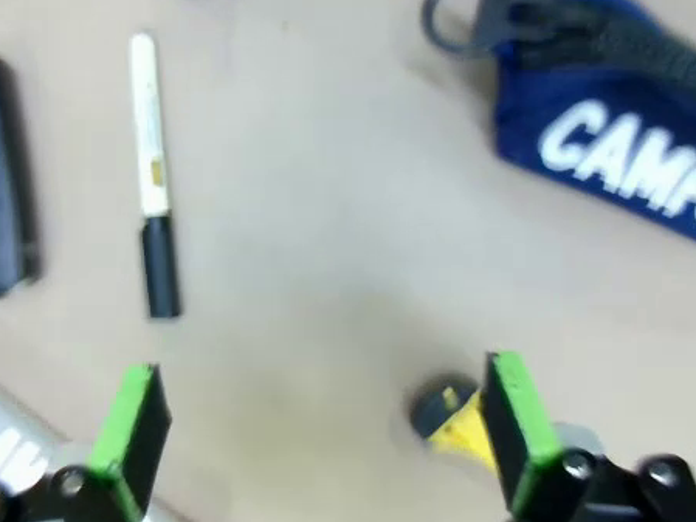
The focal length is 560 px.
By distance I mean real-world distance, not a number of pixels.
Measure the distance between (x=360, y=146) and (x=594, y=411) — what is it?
0.608 feet

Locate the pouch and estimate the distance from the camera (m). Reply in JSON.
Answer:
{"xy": [639, 143], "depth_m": 0.232}

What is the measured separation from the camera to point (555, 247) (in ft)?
0.89

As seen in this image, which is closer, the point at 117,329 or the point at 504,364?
the point at 504,364

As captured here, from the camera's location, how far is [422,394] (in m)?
0.27

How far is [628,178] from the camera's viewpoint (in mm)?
252

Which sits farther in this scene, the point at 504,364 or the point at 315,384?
the point at 315,384

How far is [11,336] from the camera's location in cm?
24.9

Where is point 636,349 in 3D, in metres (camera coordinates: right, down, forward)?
(0.157, 0.049, 0.278)

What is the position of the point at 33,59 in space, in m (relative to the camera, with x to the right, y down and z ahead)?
(-0.159, -0.102, 0.243)

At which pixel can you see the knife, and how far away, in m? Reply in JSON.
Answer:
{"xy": [453, 418], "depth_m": 0.253}

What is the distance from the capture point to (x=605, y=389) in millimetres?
277

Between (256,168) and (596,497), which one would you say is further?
(256,168)

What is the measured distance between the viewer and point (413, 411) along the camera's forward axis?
0.27m

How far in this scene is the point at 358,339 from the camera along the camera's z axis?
26.4cm

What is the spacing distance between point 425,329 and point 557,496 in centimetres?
17.7

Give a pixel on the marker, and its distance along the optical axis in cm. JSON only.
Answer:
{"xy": [152, 178], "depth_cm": 24.9}

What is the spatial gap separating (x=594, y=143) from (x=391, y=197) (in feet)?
0.32

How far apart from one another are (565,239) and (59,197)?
0.25 meters

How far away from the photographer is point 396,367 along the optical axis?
266mm
